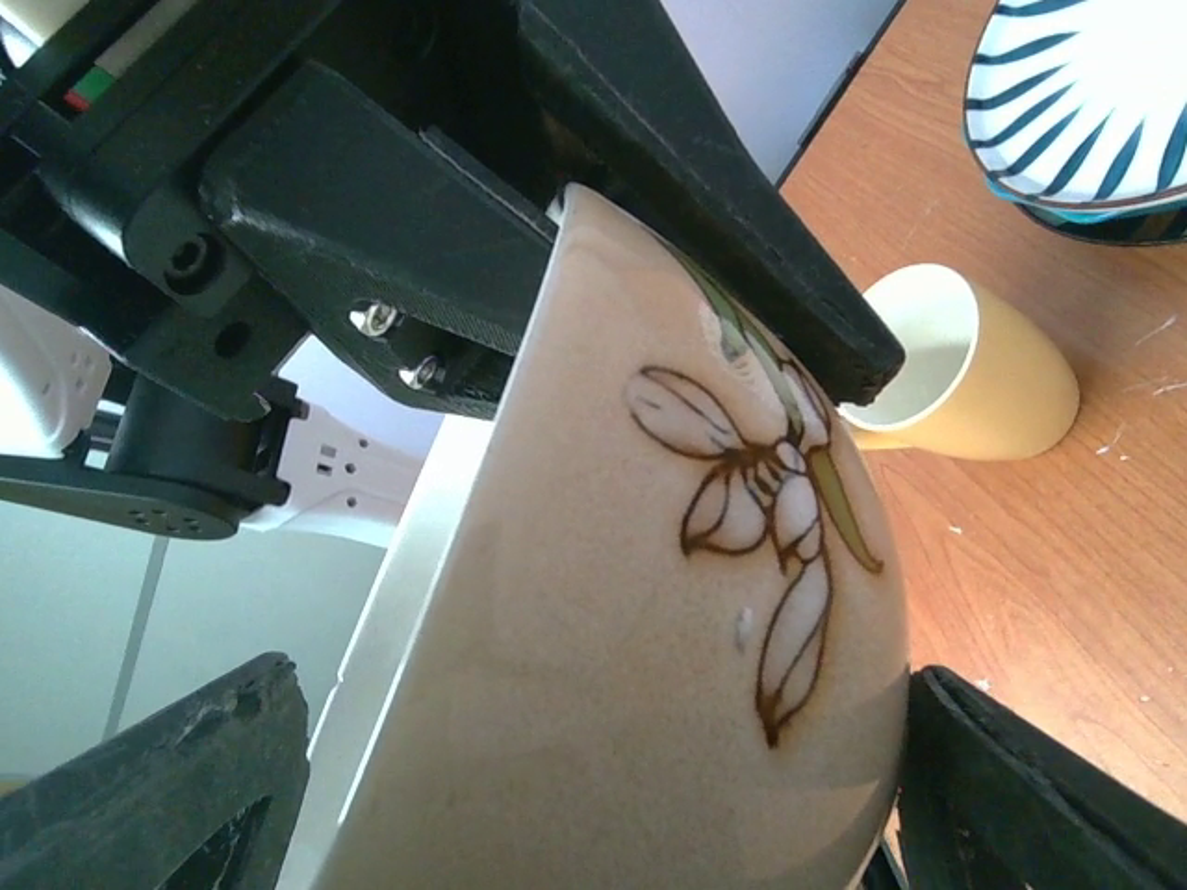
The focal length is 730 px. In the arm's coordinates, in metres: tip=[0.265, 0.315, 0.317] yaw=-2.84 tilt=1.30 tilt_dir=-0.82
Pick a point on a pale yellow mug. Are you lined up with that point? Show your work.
Pale yellow mug: at (987, 390)
Where the gripper would land if it went straight down: right of the image
Error right in the image ~ -0.043 m
Error up in the image ~ 0.162 m
Image right, in the arm's axes = (cos(yaw), sin(yaw)) = (cos(-2.84), sin(-2.84)) = (-0.955, -0.297)
Image up, in the arm's axes = (-sin(yaw), cos(yaw)) = (0.297, -0.955)
Move = error right * image right + error up * image up = -0.043 * (-0.955, -0.297) + 0.162 * (0.297, -0.955) = (0.089, -0.142) m
Goal = tip + move = (0.265, 0.315) + (0.089, -0.142) = (0.354, 0.173) m
Distance to move = sqrt(0.089**2 + (-0.142)**2) = 0.168 m
Lined up (within 0.02 m)? 0.168 >= 0.02, so no
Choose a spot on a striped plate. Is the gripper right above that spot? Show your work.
Striped plate: at (1078, 82)
Where the gripper would land if it went straight down: right of the image
Error right in the image ~ 0.035 m, after correcting for the viewing angle (in raw pixels, the point is left of the landing spot)
Error up in the image ~ 0.301 m
Image right, in the arm's axes = (cos(yaw), sin(yaw)) = (cos(-2.84), sin(-2.84)) = (-0.955, -0.297)
Image up, in the arm's axes = (-sin(yaw), cos(yaw)) = (0.297, -0.955)
Move = error right * image right + error up * image up = 0.035 * (-0.955, -0.297) + 0.301 * (0.297, -0.955) = (0.056, -0.298) m
Goal = tip + move = (0.265, 0.315) + (0.056, -0.298) = (0.321, 0.017) m
Distance to move = sqrt(0.056**2 + (-0.298)**2) = 0.303 m
Lined up (within 0.02 m)? 0.303 >= 0.02, so no
